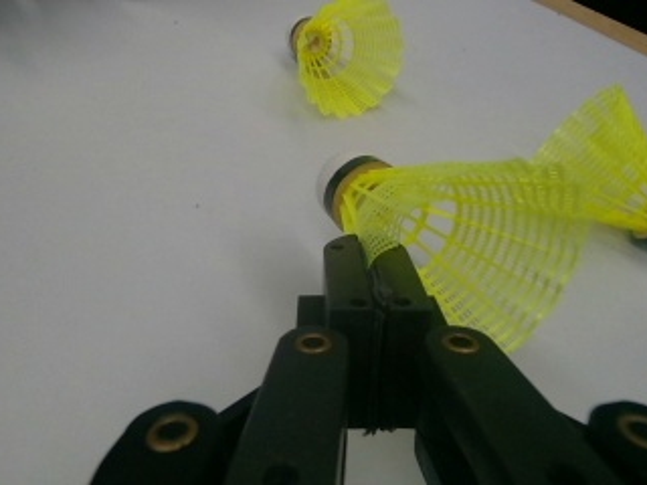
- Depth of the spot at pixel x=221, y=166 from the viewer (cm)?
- 22.1 cm
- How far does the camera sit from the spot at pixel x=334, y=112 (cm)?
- 25.5 cm
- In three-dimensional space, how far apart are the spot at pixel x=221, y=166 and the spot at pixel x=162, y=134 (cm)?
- 4.1 cm
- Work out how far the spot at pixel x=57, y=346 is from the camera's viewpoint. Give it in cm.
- 15.5 cm
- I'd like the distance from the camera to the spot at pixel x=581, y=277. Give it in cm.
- 19.4 cm
